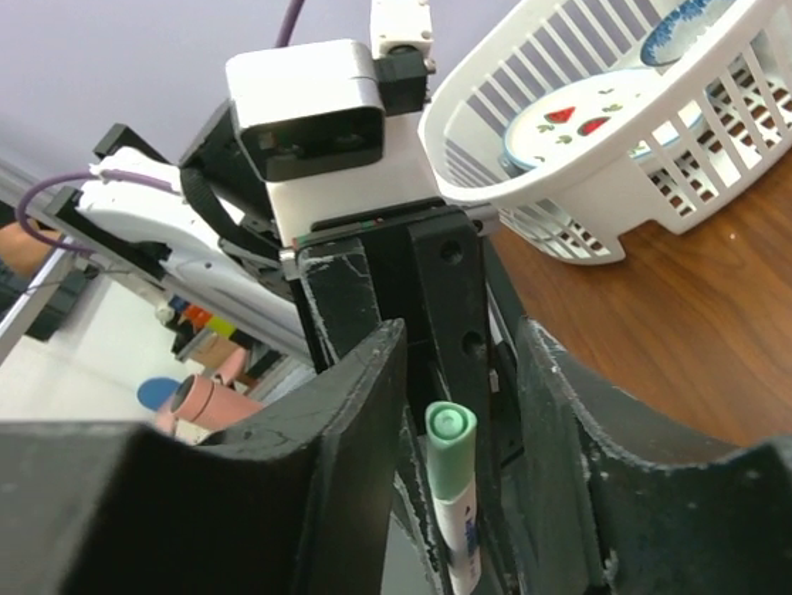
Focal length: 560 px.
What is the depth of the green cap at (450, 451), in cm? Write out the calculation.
Real size ≈ 1.1 cm
Opposite edges: (427, 451), (474, 451)
Size in the image = 474 - 427 = 47 px
Depth = focal length × real size / size in the image = 560 × 1.1 / 47 = 13.1 cm
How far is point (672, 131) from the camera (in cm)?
43.5
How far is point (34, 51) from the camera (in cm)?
57.4
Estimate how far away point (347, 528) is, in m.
0.081
